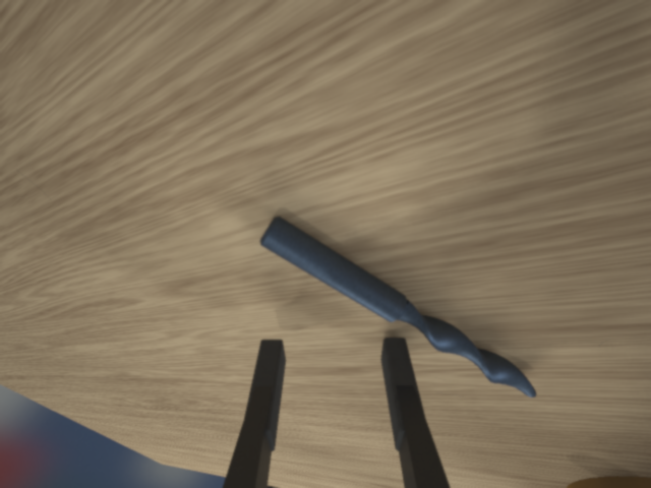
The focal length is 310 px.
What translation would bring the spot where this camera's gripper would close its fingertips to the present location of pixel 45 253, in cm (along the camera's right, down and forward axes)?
(-14.1, -4.1, 1.8)

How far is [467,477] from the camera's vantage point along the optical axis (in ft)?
0.750

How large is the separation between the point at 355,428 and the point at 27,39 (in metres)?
0.247

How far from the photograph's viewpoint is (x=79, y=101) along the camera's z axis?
0.289 feet

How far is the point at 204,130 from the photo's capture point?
85mm

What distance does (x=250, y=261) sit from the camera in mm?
119

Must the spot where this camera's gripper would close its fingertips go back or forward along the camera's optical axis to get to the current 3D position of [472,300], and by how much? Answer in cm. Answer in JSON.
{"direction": "back", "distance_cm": 2.6}

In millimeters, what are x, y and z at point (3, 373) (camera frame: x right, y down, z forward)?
(-371, 150, 353)

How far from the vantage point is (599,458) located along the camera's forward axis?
0.161m

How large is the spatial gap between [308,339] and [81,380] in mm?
284

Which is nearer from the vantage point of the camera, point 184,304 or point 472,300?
point 472,300

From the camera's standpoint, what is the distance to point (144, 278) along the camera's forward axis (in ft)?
0.473

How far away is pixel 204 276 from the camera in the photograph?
132 millimetres

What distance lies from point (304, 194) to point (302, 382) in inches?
5.26

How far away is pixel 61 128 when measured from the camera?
9.6cm

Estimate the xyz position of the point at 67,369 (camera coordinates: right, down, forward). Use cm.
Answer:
(-23.6, 11.5, 28.0)

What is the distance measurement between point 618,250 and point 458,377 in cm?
8.6

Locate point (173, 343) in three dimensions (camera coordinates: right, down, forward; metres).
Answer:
(-0.093, 0.061, 0.187)

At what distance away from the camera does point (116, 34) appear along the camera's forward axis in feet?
0.241

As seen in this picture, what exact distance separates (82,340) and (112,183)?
0.573ft

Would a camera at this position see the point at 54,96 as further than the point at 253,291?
No

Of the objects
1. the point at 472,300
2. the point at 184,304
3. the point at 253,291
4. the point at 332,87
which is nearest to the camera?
the point at 332,87

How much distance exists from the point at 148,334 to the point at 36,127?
13.0 cm

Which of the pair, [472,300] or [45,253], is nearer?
[472,300]

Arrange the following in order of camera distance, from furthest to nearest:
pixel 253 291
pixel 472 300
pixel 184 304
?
pixel 184 304, pixel 253 291, pixel 472 300

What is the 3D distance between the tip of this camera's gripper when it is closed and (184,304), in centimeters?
7.8
